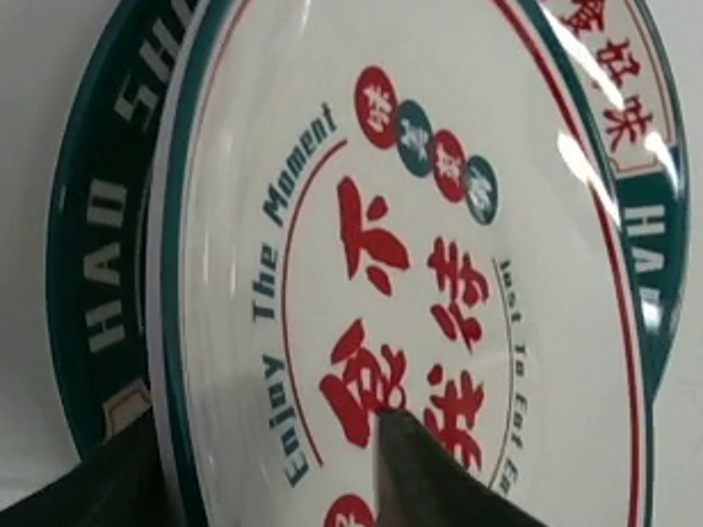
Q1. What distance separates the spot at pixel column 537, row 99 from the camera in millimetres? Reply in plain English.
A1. From the lens, the spot at pixel column 537, row 99 is about 213 mm away.

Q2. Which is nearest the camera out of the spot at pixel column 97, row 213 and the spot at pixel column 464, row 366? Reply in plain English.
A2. Between the spot at pixel column 97, row 213 and the spot at pixel column 464, row 366, the lens is nearest to the spot at pixel column 97, row 213.

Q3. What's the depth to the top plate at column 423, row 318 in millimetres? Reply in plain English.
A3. The camera sees the top plate at column 423, row 318 at a depth of 182 mm.

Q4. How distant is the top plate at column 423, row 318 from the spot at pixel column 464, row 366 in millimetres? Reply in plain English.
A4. The distance of the spot at pixel column 464, row 366 from the top plate at column 423, row 318 is about 17 mm.

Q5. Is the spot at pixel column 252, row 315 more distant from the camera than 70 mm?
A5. yes

